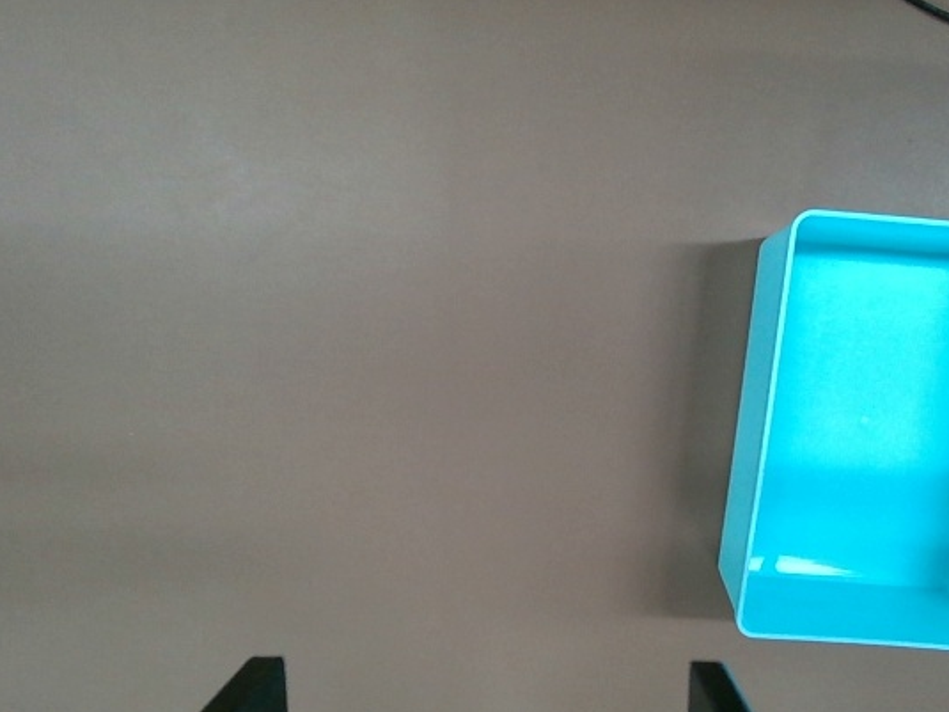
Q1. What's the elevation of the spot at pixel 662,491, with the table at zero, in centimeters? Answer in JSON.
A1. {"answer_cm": 0.0}

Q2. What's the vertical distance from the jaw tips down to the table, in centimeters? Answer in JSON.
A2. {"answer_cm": 44.4}

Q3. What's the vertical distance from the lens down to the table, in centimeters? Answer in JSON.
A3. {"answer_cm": 59.4}

